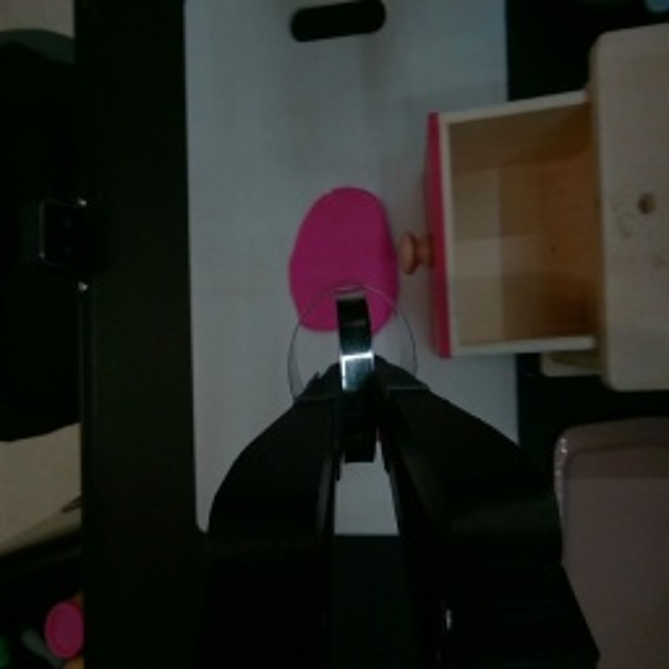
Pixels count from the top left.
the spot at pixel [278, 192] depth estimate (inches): 13.3
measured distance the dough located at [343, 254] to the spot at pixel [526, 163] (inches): 5.8
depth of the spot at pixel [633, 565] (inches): 11.8
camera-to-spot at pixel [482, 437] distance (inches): 3.4
